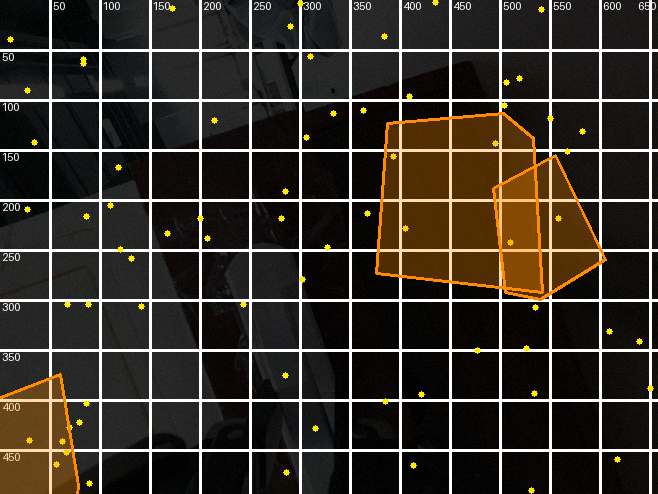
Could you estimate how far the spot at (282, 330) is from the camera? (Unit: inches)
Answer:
5.7 inches
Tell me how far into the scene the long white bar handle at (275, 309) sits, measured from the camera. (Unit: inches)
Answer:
5.9 inches
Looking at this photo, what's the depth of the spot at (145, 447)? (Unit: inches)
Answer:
4.1 inches
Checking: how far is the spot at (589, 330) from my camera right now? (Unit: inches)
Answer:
9.1 inches
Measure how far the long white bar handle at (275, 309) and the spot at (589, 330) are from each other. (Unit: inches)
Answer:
7.5 inches
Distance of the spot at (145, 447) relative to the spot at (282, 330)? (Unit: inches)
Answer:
2.2 inches
